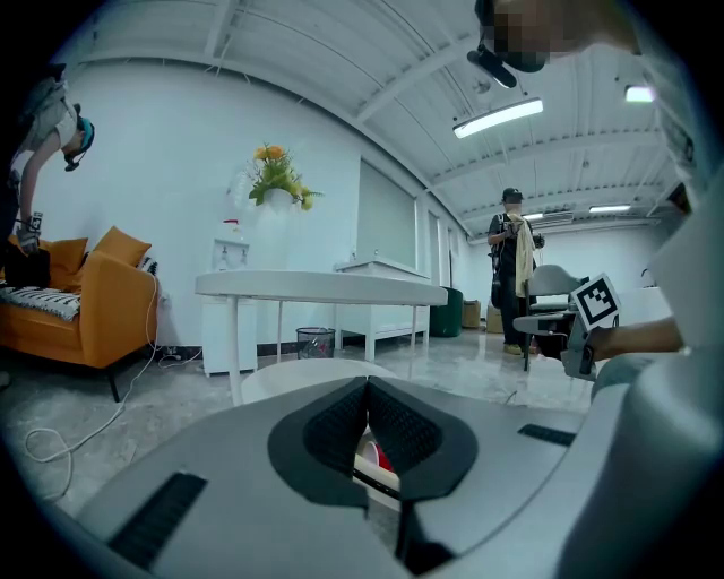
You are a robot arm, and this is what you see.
[request] Tell me the distance from the viewpoint to the spot at column 282, row 352.
[reply] 125 cm
[request] The spot at column 369, row 270 and the spot at column 398, row 162: which one is nearer to the camera?
[reply] The spot at column 369, row 270
[request] Which one is closer up, the spot at column 363, row 209 or the spot at column 403, row 232?
[reply] The spot at column 363, row 209
[request] Distance of the spot at column 437, row 336 from the lens?
[reply] 228 cm
